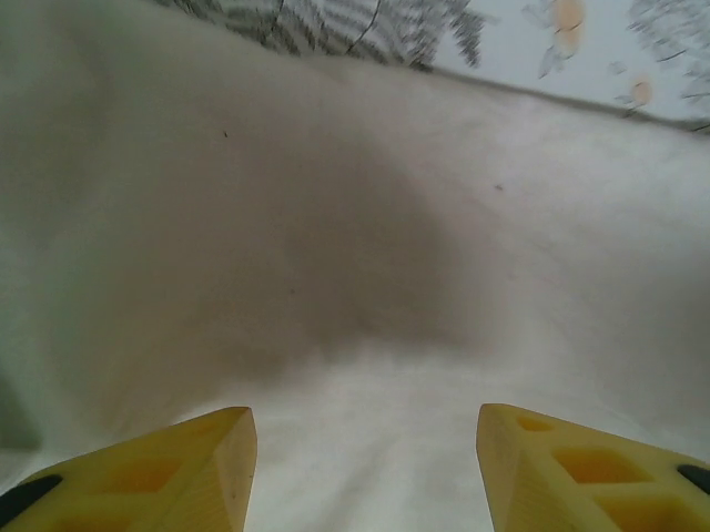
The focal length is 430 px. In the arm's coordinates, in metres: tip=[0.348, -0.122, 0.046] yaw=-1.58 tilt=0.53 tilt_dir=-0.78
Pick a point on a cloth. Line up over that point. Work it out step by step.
Cloth: at (356, 249)
Going straight down, the gripper lands at: (323, 377)
Offset right in the image ~ 0.011 m
Offset up in the image ~ 0.037 m
Image right, in the arm's axes = (cos(yaw), sin(yaw)) = (cos(-1.58), sin(-1.58)) = (-0.009, -1.000)
Image up, in the arm's axes = (-sin(yaw), cos(yaw)) = (1.000, -0.009)
Move = offset right * image right + offset up * image up = 0.011 * (-0.009, -1.000) + 0.037 * (1.000, -0.009) = (0.037, -0.011) m
Goal = tip + move = (0.348, -0.122) + (0.037, -0.011) = (0.385, -0.133) m
Length of the move = sqrt(0.037**2 + (-0.011)**2) = 0.039 m
Lined up already (within 0.02 m)? 0.039 >= 0.02, so no
